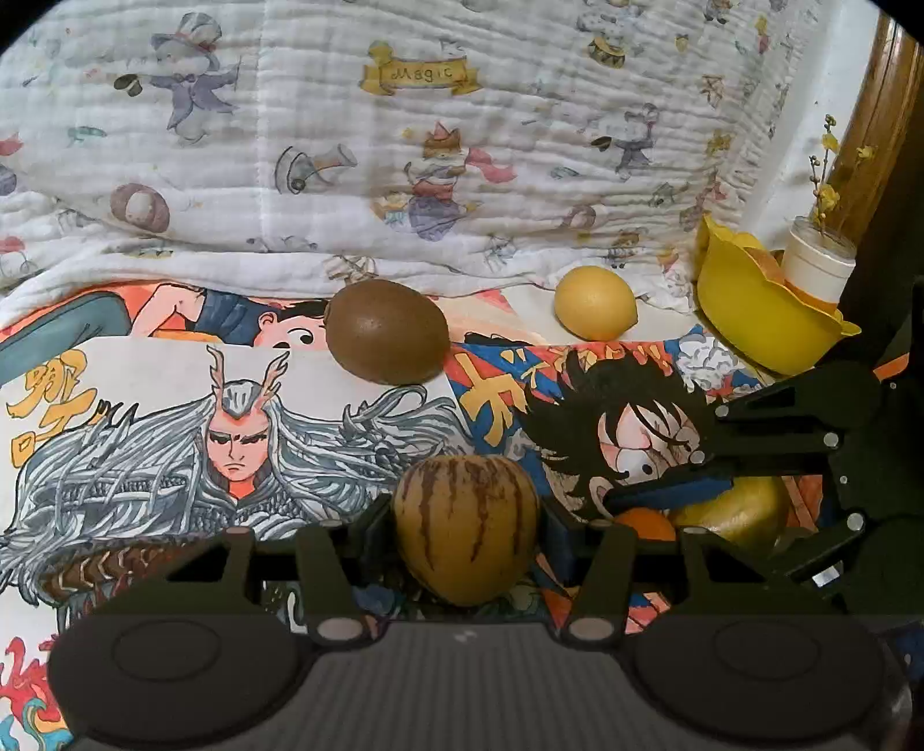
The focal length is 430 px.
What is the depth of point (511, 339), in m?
0.288
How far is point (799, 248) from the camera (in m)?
0.308
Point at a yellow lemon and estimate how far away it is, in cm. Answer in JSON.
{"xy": [595, 302], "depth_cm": 28.8}
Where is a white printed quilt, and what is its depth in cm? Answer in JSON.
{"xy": [462, 144], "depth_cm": 23.1}
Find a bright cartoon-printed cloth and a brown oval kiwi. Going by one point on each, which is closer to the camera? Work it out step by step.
Bright cartoon-printed cloth: at (174, 369), depth ≈ 17.4 cm
Brown oval kiwi: at (386, 331), depth ≈ 19.7 cm
Depths: 17.4 < 19.7
Closer to the camera: bright cartoon-printed cloth
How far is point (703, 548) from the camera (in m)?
0.086
